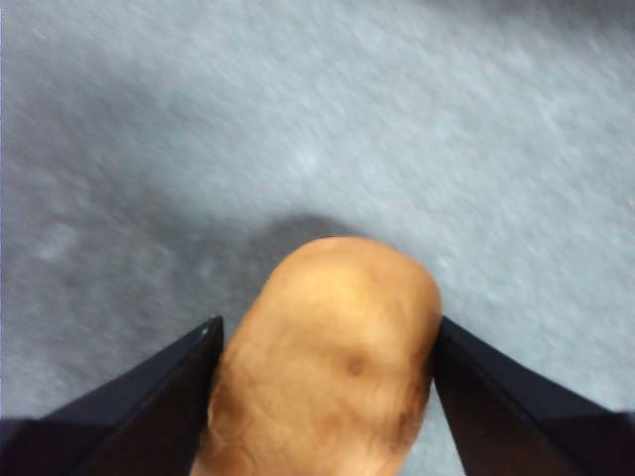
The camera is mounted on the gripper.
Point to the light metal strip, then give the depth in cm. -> I don't see the light metal strip anywhere in the frame.
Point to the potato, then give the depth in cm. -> 337,368, 10.2 cm
